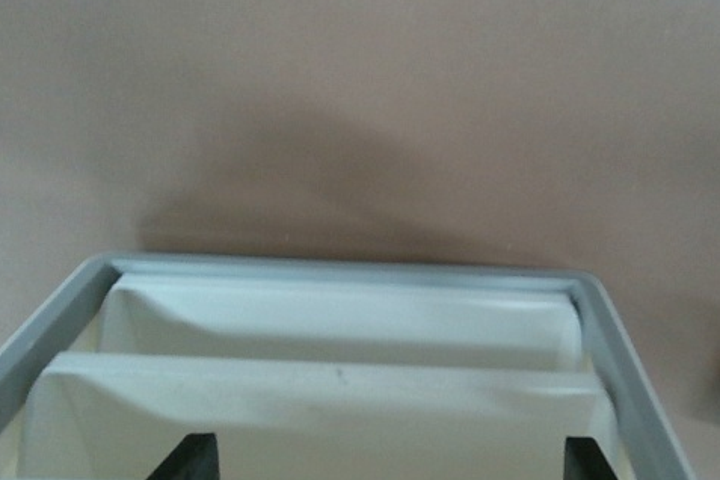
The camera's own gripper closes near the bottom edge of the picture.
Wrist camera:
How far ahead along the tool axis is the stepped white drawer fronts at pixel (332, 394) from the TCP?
0.099 m
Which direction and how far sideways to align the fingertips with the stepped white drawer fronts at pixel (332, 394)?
Left: 0.033 m
